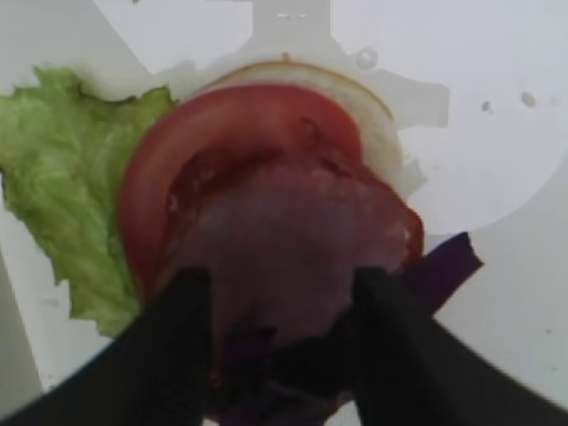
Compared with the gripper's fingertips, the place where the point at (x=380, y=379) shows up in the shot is lower.
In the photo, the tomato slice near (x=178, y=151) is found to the left of the gripper.
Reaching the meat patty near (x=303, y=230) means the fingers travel 0cm to the right, 1cm up and 2cm forward.
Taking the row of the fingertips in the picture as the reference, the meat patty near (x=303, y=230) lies above it.
